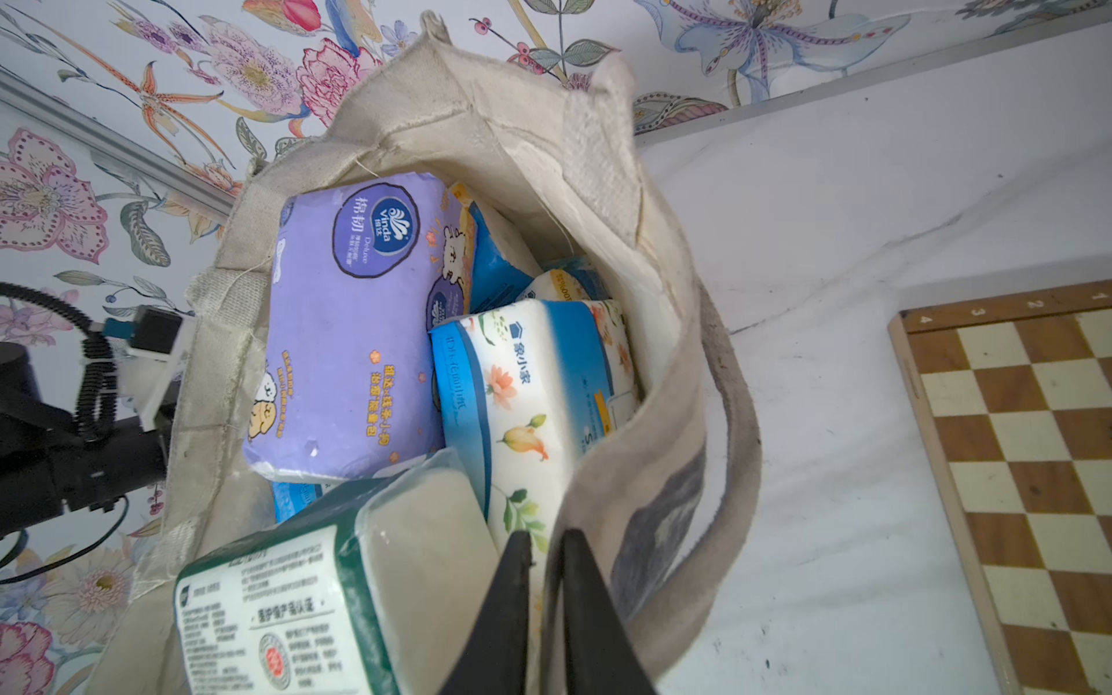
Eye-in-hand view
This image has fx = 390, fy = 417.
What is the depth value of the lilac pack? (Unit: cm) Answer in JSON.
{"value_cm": 18.1}

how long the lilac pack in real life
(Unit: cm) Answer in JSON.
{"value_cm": 13.1}

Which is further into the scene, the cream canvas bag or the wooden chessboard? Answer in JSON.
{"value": "wooden chessboard"}

